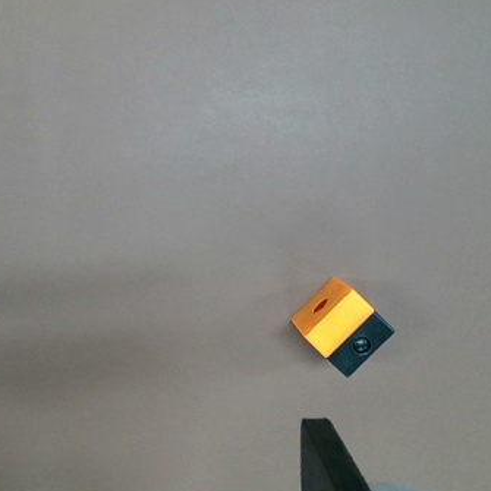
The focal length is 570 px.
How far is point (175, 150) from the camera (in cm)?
64.7
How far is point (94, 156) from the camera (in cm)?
64.9
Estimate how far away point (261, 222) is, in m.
0.653
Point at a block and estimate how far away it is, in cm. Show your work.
Position in the image: (339, 323)
Edge pixels: (313, 297), (371, 355)
Span in the image = sqrt((371 - 313)**2 + (355 - 297)**2) = 82 px
Physical span ~ 8.8 cm
Distance = focal length * physical span / span in the image = 570 * 8.8 / 82 = 61.2 cm
